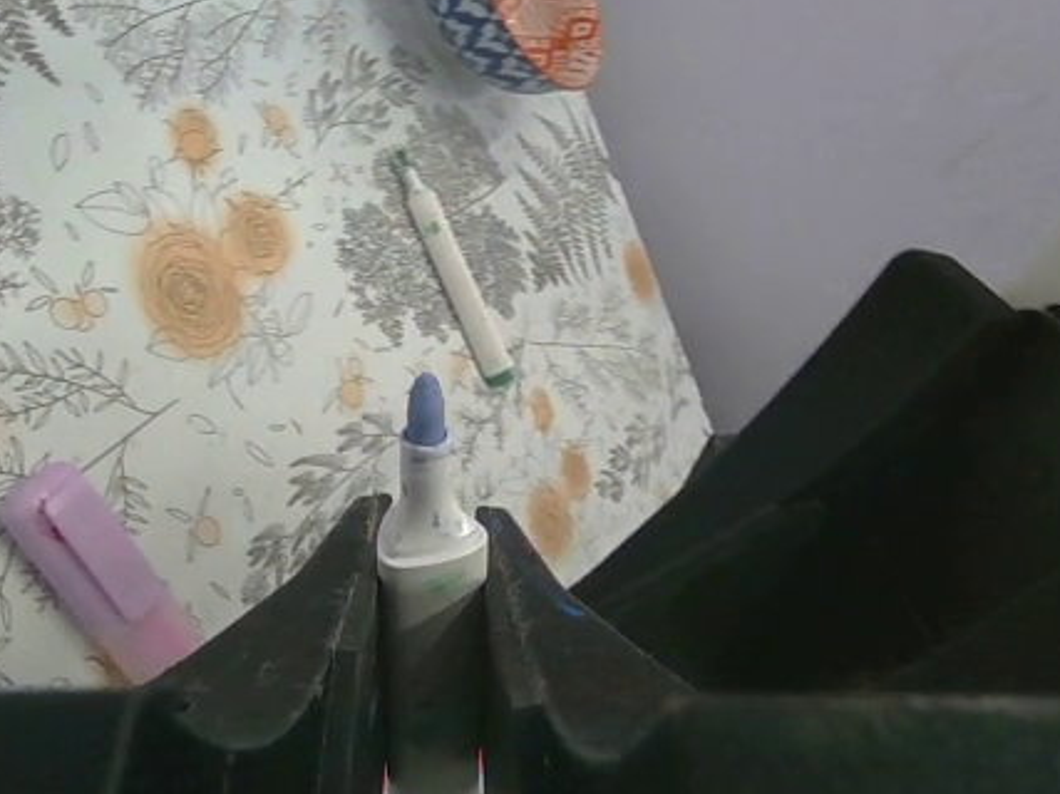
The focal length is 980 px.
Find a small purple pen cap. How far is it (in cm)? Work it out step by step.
Position in the image: (55, 514)
Edge pixels: (60, 601), (135, 544)
Span in pixels = √((135 - 60)² + (601 - 544)²) = 94 px
Real span ≈ 2.3 cm
Distance from the camera = focal length · real span / span in pixels = 980 · 2.3 / 94 = 24.0 cm
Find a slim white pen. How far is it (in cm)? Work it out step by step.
Position in the image: (425, 209)
Edge pixels: (400, 151), (504, 385)
Span in pixels = √((504 - 400)² + (385 - 151)²) = 256 px
Real span ≈ 11.2 cm
Distance from the camera = focal length · real span / span in pixels = 980 · 11.2 / 256 = 42.9 cm
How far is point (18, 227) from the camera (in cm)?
26.8
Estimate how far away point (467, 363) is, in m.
0.435
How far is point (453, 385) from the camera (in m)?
0.421
